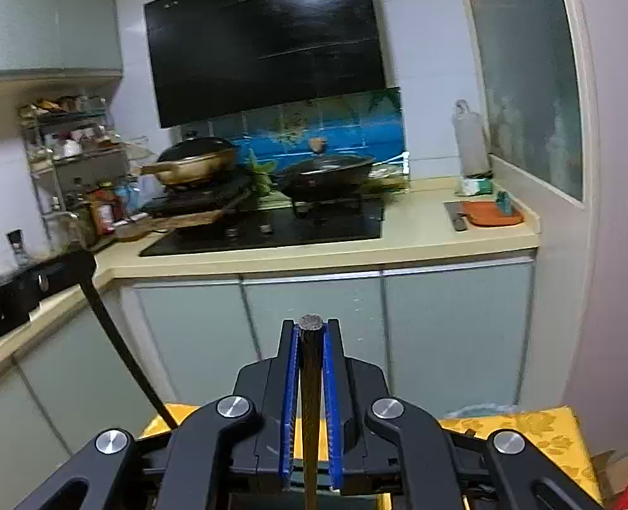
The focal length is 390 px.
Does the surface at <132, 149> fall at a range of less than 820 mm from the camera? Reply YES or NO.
NO

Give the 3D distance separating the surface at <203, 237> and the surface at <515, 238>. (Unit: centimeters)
89.6 cm

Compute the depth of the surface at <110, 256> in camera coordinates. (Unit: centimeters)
120.4 cm

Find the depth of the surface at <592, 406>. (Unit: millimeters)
657 mm

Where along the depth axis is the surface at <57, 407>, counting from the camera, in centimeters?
80.9 cm

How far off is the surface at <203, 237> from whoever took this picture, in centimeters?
118.9 cm

